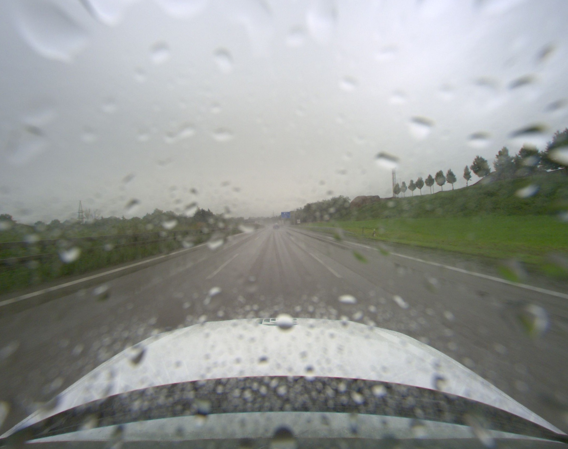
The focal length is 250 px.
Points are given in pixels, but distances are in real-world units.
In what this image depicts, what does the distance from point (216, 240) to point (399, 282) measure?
20.1 m

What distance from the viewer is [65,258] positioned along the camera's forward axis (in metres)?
7.69

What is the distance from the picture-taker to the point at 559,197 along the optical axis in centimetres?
2878

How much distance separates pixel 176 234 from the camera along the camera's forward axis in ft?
60.5

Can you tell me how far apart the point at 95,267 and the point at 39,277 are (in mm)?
2011

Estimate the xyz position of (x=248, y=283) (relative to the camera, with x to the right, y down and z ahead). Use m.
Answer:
(-0.92, 1.47, 6.38)

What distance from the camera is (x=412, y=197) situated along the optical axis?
72.9 metres

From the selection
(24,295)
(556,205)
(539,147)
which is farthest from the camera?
(539,147)

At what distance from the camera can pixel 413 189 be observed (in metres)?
78.7

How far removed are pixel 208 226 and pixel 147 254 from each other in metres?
17.2

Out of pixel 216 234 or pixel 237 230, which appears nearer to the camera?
pixel 216 234

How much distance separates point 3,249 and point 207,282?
17.7 ft

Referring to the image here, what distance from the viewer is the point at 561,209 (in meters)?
27.1

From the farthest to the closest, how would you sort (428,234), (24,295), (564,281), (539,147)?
(539,147), (428,234), (564,281), (24,295)

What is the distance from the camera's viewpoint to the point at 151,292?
5.58 meters

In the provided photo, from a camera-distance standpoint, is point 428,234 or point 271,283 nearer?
point 271,283

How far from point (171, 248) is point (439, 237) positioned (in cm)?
2015

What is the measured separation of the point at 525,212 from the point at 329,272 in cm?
3446

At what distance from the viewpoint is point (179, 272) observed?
8.02 meters

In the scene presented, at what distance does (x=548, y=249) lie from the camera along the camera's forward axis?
12.1m

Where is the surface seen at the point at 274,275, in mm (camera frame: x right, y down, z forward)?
(-329, 1514, 7569)

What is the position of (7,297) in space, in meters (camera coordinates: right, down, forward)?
(-6.32, 1.63, 5.47)

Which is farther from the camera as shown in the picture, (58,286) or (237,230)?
(237,230)
